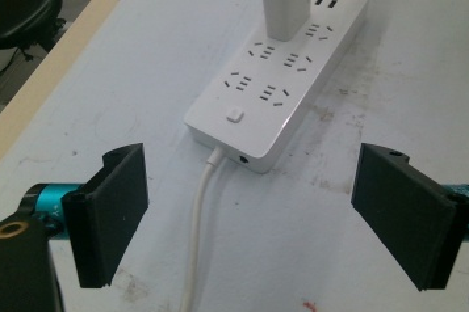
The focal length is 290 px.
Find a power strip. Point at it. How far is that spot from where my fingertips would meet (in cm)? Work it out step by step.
Where the fingertips would meet: pixel (249, 176), depth ≈ 11.4 cm
Power strip: pixel (246, 113), depth ≈ 24.3 cm
Ahead = object depth − fingertip depth = 24.3 − 11.4 = 12.9 cm
Right of the fingertips ≈ 0.9 cm
Down from the fingertips ≈ -4.5 cm
Total distance = √(ahead² + right² + down²) = √(12.9² + 0.9² + (-4.5)²) = 13.7 cm
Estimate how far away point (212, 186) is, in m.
0.25
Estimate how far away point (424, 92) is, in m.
0.25
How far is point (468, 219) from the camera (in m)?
0.07
